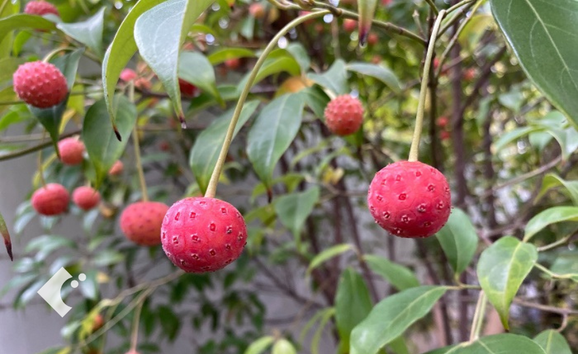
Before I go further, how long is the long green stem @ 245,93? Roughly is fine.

6 cm

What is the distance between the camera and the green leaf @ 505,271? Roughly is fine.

21 cm

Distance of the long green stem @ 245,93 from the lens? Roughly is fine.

19 cm

